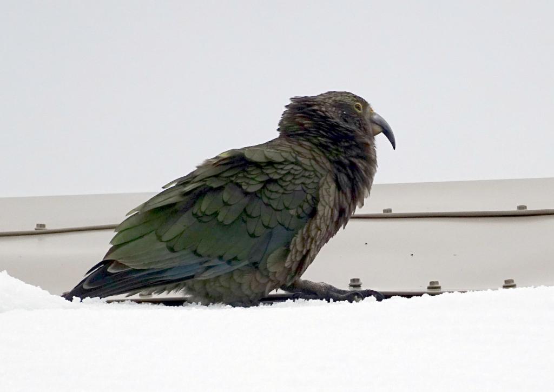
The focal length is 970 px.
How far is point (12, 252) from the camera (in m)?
1.330
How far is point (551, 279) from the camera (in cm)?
122.8
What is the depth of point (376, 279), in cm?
125.1
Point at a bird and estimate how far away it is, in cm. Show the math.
Pixel: (251, 213)
Endpoints: (68, 299), (392, 133)
Span in pixels = √((392 − 68)² + (299 − 133)²) = 364 px
Actual span ≈ 42.0 cm
Distance from the camera = focal length × actual span ÷ span in pixels = 970 × 42.0 ÷ 364 = 111.9 cm
